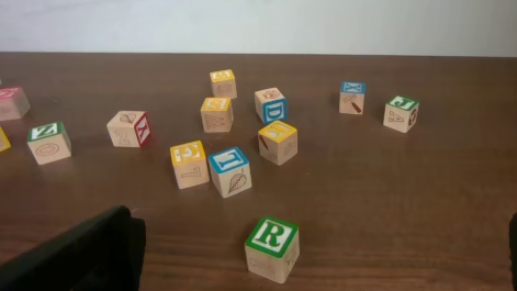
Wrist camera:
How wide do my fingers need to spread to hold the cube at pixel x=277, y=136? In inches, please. The cube at pixel x=277, y=136: about 1.5 inches.
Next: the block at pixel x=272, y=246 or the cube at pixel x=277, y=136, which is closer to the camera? Going with the block.
